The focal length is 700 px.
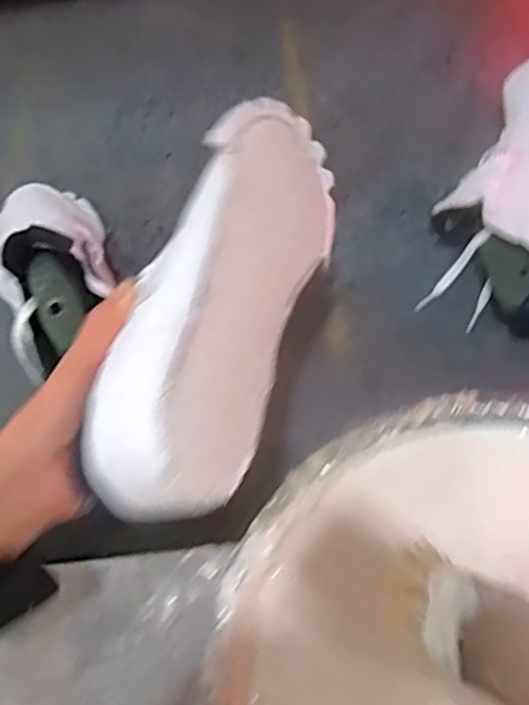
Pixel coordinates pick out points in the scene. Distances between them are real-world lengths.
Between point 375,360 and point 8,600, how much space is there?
1.121 feet

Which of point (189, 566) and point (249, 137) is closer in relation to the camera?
point (249, 137)

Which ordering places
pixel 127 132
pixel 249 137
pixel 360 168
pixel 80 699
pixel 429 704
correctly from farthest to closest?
1. pixel 127 132
2. pixel 360 168
3. pixel 80 699
4. pixel 249 137
5. pixel 429 704

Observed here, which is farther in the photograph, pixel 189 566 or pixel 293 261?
pixel 189 566

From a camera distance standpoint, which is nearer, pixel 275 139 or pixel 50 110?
pixel 275 139

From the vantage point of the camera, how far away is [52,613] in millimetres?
513

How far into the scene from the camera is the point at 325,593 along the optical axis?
0.41m

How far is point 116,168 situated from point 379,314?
0.35 m

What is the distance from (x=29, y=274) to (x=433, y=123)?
1.416ft

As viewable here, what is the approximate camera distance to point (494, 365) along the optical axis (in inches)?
23.06

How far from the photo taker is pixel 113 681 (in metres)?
0.49

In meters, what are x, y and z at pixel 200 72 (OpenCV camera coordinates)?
(-0.075, -0.329, 0.808)

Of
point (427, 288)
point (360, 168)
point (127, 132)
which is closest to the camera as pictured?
point (427, 288)

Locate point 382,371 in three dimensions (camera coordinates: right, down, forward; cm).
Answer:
(10.4, 1.6, 60.7)

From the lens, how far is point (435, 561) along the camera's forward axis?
0.847 ft

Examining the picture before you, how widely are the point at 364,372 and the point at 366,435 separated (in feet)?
0.54

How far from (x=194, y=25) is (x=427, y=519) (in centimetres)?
67.5

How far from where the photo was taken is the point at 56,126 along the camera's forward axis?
798 mm

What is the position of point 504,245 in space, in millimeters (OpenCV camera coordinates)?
(205, -92, 582)

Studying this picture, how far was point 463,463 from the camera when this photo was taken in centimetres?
44.6

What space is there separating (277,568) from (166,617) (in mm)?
121

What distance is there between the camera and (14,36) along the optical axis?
2.890ft

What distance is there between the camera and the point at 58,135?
79.1 cm
